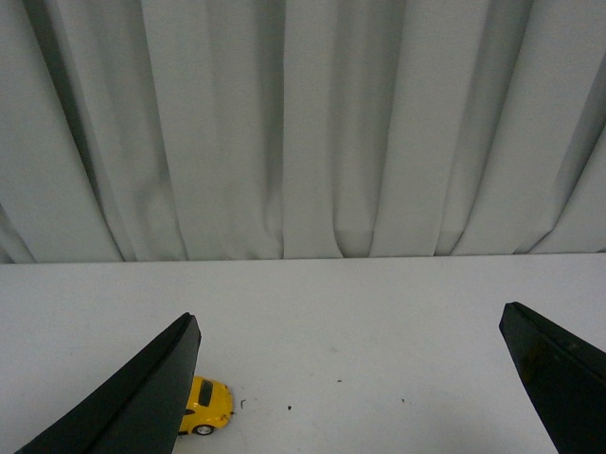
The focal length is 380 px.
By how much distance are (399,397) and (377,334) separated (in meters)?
0.09

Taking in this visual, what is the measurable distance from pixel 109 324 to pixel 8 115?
27.4 cm

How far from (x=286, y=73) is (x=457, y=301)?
0.35 meters

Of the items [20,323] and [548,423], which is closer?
[548,423]

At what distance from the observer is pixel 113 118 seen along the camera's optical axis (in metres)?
0.43

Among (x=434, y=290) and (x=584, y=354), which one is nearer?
(x=584, y=354)

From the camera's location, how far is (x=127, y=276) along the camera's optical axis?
55.5cm

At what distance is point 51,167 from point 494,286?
0.61 meters

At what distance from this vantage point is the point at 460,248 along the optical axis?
0.57 m

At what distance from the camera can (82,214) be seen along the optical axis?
52.2 cm

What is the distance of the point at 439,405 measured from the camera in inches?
14.52

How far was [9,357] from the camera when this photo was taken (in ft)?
1.42

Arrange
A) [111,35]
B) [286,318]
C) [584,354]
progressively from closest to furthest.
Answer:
[584,354], [111,35], [286,318]

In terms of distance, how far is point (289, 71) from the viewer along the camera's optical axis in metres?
0.40

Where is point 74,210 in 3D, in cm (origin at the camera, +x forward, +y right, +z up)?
(51.8, -31.7, 2.9)

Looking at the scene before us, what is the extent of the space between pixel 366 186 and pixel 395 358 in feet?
0.72

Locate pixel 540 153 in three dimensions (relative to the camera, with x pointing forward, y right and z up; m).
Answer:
(0.455, 0.289, 0.095)

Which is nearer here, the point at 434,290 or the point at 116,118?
the point at 116,118

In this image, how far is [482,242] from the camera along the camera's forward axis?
0.56 meters

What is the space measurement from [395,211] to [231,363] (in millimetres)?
286

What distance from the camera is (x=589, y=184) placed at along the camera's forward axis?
1.608ft

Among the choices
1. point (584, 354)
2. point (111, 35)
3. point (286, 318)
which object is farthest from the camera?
point (286, 318)

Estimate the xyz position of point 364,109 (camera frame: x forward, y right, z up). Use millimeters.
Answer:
(443, 71, 144)
